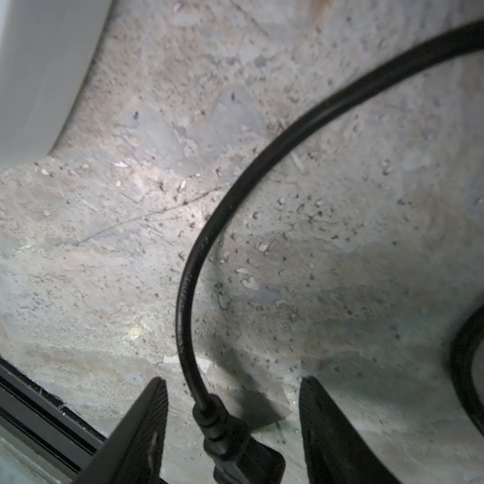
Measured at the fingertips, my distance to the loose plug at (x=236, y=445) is 16 millimeters.
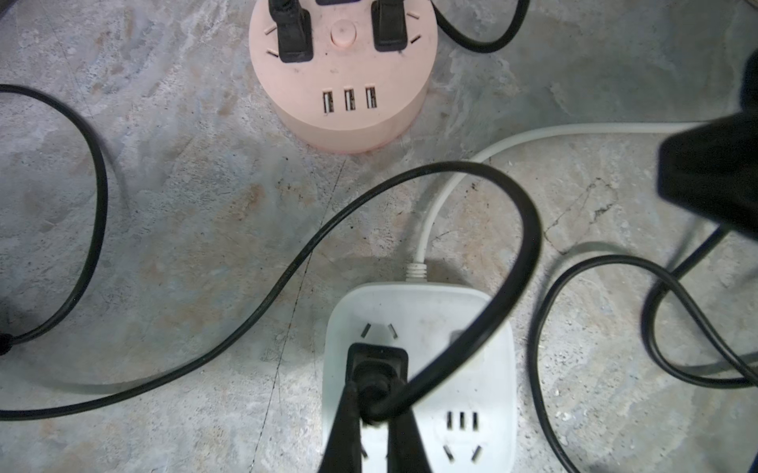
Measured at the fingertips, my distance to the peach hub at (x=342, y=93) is 138 millimeters.
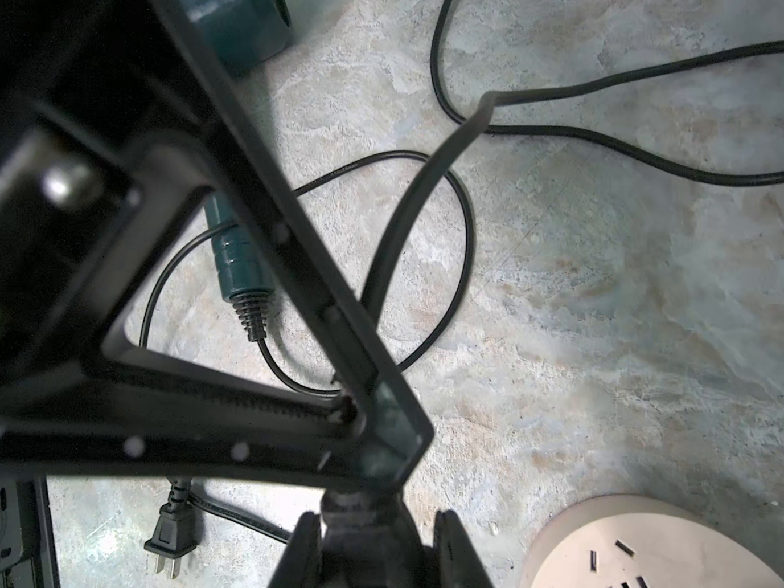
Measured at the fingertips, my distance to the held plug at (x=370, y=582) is 16 millimeters.
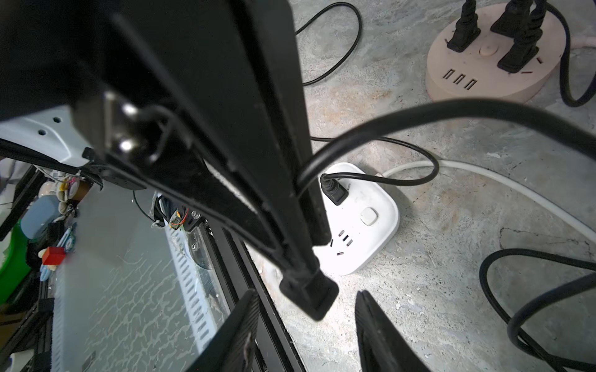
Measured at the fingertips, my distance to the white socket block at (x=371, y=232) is 132 millimeters.
